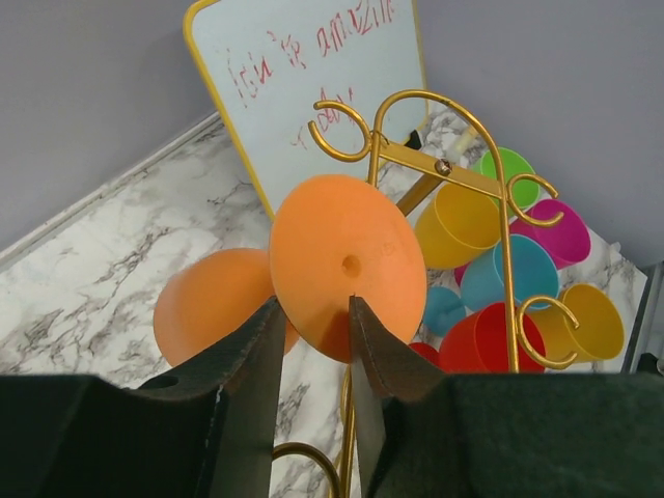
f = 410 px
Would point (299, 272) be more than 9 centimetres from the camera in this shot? yes
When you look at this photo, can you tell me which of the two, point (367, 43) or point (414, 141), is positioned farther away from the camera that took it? point (414, 141)
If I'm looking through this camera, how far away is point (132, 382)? 42.0 centimetres
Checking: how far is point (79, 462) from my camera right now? 3.4 centimetres
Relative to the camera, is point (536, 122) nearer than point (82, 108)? no
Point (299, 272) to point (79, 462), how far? 11.2 centimetres
